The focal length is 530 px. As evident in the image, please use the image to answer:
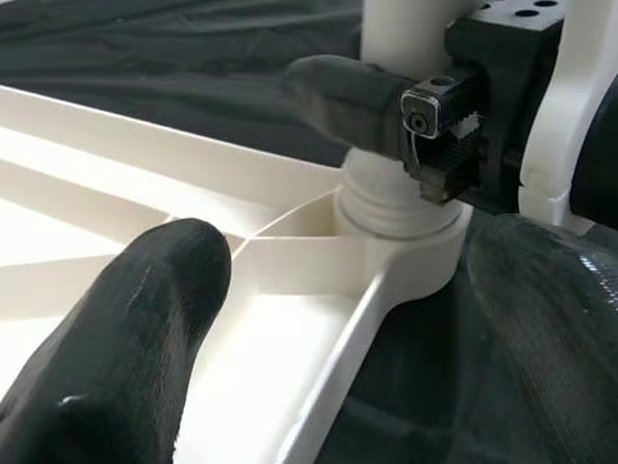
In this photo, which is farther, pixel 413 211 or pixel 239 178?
pixel 239 178

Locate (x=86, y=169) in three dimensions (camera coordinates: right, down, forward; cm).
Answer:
(-10.8, -3.1, 25.2)

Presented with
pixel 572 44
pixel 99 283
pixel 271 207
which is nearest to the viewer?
pixel 99 283

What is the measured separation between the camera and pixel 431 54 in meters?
0.146

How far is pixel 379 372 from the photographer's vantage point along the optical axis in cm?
17.8

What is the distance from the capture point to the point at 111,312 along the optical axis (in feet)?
0.209

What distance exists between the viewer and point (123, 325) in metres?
0.062

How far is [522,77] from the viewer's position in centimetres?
11.9

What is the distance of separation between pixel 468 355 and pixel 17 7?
47.9cm

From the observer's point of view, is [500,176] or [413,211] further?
[413,211]

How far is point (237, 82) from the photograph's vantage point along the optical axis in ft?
1.091

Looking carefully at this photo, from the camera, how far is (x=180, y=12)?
440 millimetres

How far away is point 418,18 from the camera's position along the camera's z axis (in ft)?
0.465

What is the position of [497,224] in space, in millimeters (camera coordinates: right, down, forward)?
(34, -1, 94)

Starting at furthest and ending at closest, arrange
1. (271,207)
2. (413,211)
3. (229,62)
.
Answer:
(229,62) > (271,207) > (413,211)

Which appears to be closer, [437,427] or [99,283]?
[99,283]

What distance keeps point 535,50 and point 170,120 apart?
224 millimetres

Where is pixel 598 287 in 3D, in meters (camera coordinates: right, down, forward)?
(0.037, 0.007, 0.068)

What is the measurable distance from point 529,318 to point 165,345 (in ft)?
0.174

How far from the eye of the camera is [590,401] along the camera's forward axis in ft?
0.217

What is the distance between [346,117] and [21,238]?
0.164m

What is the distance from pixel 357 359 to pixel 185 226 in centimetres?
9.6

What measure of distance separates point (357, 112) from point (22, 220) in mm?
177
